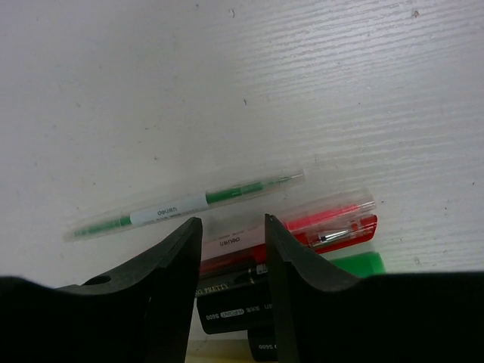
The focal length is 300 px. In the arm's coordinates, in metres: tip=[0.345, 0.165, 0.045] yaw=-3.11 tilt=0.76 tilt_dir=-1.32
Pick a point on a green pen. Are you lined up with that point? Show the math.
Green pen: pixel (190, 204)
Spot straight below the gripper: (241, 213)
Gap right in the picture: about -0.029 m
Gap up in the picture: about 0.004 m
Picture right, in the arm's axes = (cos(yaw), sin(yaw)) = (cos(-3.11), sin(-3.11)) = (-1.000, -0.032)
Picture up, in the arm's axes = (-sin(yaw), cos(yaw)) = (0.032, -1.000)
Move = gap right * picture right + gap up * picture up = -0.029 * (-1.000, -0.032) + 0.004 * (0.032, -1.000) = (0.029, -0.003) m
New position = tip + move = (0.345, 0.165) + (0.029, -0.003) = (0.374, 0.162) m
Length of the move = sqrt(0.029^2 + (-0.003)^2) = 0.029 m
Lined up (within 0.02 m)? 0.029 >= 0.02, so no
